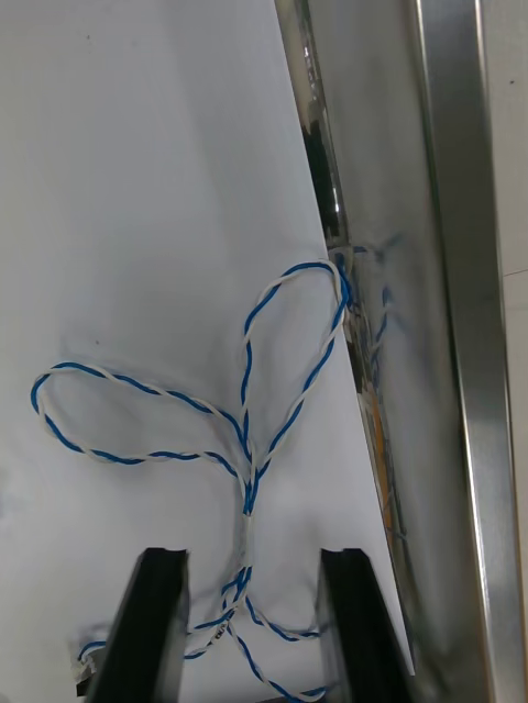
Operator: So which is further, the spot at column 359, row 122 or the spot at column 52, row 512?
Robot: The spot at column 52, row 512
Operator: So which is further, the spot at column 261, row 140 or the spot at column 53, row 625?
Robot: The spot at column 53, row 625
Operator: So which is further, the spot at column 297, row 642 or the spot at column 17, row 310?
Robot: The spot at column 297, row 642
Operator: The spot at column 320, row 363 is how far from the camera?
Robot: 11.5 cm
